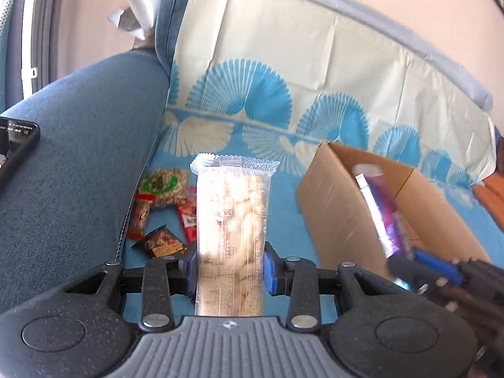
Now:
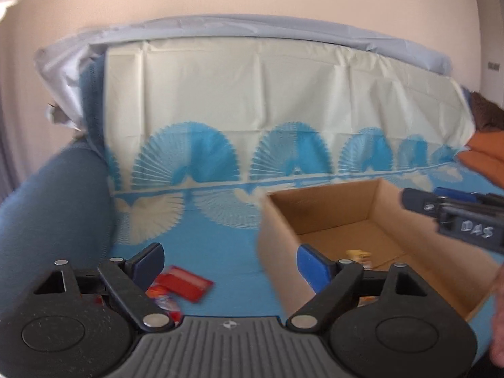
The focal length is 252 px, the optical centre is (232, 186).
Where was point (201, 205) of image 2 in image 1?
[248, 140]
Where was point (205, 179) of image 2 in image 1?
[258, 118]
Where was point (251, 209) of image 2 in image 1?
[292, 158]
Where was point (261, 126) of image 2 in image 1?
[320, 88]
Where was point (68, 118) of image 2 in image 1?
[138, 25]
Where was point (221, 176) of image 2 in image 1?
[272, 120]
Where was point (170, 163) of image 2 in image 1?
[229, 93]
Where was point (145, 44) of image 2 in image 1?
out of view
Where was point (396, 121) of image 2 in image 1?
[431, 130]
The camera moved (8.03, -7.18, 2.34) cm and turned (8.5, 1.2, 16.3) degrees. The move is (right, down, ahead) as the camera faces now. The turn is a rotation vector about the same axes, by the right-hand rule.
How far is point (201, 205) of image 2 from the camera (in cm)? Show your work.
Match in image 1: (248, 140)
Lens distortion: small
Without the rotation = (248, 140) rotated by (-8.5, -1.2, -16.3) degrees = (234, 176)
Disparity in x = 234 - 201 = 33 px
Pixels from centre = 234 - 232 = 2 px
Depth = (focal length * move right - pixels from centre * move ahead) / disparity = (252 * 8.03 - 2 * 2.34) / 33 = (2023.56 - 4.68) / 33 = 2018.88 / 33 = 61.2 cm
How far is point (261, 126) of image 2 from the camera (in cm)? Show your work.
Match in image 1: (320, 88)
Lens distortion: too large to triangulate
Estimated depth ≈ 64.9 cm
